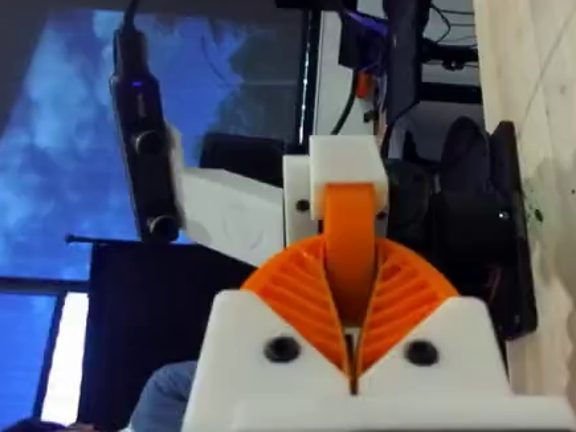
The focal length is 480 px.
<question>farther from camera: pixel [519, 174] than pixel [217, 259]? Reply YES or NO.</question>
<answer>NO.</answer>
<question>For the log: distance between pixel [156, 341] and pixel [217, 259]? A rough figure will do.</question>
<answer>It's about 12 inches.</answer>
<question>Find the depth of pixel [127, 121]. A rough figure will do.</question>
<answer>Estimated at 13 inches.</answer>
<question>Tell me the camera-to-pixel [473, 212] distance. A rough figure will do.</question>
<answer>Its depth is about 16 inches.</answer>
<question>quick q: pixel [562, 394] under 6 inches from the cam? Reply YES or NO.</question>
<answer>NO.</answer>
